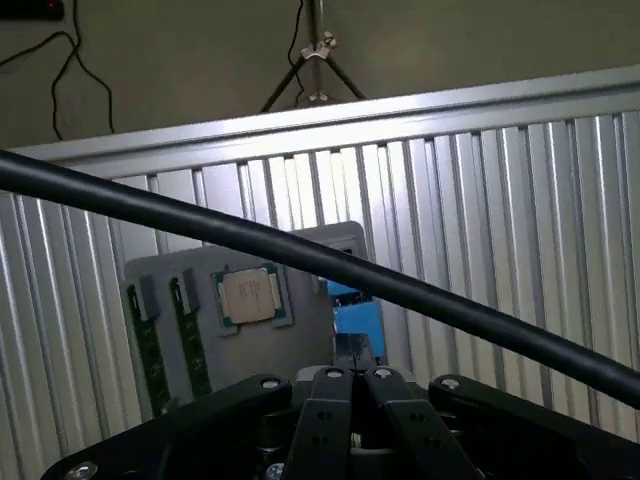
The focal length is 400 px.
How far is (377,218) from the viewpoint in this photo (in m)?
0.338

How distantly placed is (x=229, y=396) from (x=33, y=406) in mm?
363

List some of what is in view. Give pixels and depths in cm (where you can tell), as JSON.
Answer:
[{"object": "disk", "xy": [356, 318], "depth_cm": 17.8}, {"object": "black cable", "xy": [299, 255]}]

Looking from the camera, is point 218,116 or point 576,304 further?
point 218,116

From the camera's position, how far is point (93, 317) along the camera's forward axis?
1.133 ft

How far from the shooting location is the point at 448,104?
13.04 inches

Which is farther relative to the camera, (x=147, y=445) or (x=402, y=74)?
(x=402, y=74)

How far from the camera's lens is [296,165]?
336 millimetres

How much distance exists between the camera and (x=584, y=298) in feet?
1.126

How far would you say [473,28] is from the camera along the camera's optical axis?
1.183 m

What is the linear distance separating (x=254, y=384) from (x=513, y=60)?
137.1 centimetres

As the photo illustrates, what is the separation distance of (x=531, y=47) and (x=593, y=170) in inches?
42.42

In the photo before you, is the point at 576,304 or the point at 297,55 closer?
the point at 576,304

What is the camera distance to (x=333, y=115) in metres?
0.333

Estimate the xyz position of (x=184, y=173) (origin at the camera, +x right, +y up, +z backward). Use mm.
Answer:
(-116, 61, -336)

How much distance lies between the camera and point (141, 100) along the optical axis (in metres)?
1.189

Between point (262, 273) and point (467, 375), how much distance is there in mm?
201

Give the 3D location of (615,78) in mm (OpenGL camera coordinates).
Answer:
(250, 140, -330)
